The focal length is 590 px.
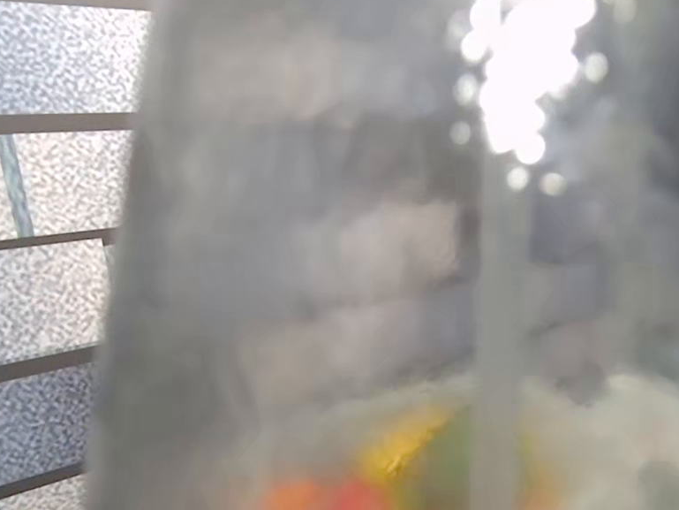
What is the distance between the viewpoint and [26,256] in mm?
531

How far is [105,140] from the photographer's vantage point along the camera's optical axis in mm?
544

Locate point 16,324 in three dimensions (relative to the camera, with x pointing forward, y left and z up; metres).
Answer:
(0.535, 0.247, -0.056)

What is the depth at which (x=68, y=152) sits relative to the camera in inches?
21.06

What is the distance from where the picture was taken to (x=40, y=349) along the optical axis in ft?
1.79

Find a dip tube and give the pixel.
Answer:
[494,424]

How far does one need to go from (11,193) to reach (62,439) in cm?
19.5

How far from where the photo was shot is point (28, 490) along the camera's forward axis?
553 millimetres

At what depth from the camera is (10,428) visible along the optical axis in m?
0.54

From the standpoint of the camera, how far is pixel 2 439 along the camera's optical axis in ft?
1.78

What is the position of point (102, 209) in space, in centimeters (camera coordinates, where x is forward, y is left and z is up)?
(54.8, 18.6, 3.1)

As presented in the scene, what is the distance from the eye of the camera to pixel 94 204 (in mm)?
545
